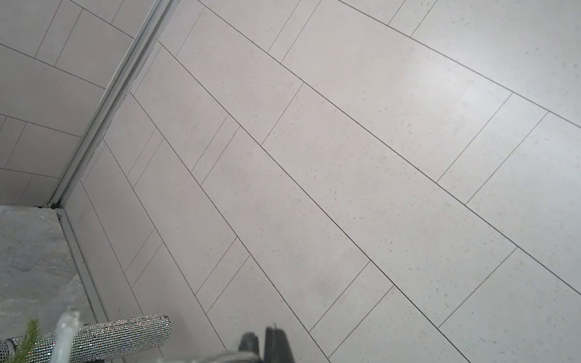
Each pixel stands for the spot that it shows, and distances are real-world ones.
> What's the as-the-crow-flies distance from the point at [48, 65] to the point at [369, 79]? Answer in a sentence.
The segment joining the point at [48, 65] and the point at [369, 79] has a length of 63.2 cm.
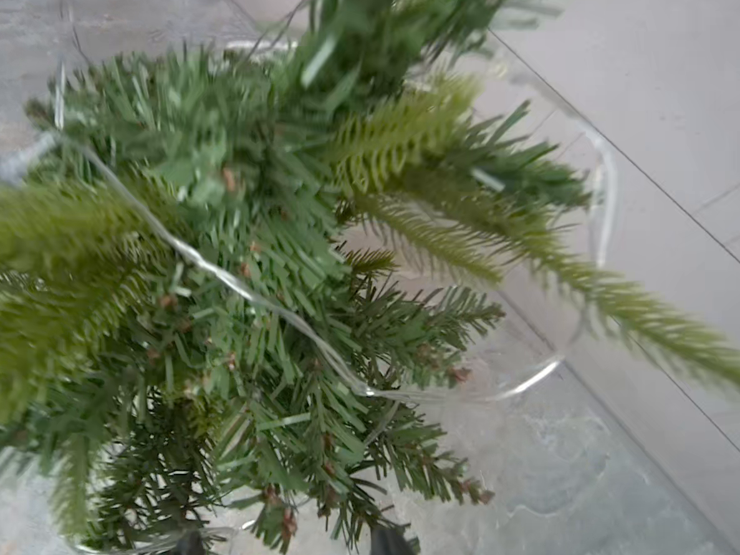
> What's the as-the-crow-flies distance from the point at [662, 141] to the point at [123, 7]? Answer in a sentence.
The segment joining the point at [662, 141] and the point at [123, 7] has a length of 72.0 cm.
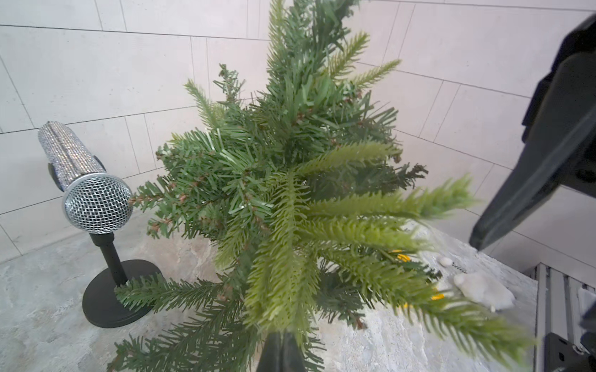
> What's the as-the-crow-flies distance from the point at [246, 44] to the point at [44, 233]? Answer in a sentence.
The segment joining the point at [246, 44] and the point at [44, 233] has a length of 57.6 cm.
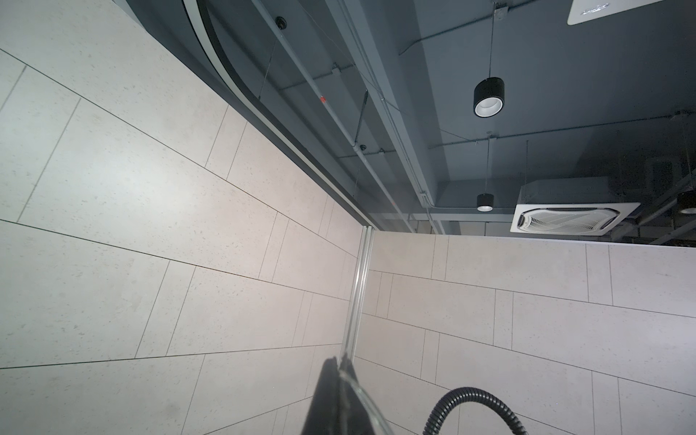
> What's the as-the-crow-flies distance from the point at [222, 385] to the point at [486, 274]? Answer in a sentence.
The segment joining the point at [222, 385] and the point at [486, 274] has a length of 65.8 cm.
